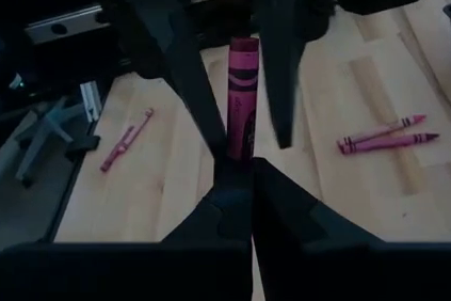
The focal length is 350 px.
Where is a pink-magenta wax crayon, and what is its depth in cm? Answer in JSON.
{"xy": [243, 93], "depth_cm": 9.8}
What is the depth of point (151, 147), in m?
0.48
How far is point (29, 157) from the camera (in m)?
1.99
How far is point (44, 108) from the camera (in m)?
2.16
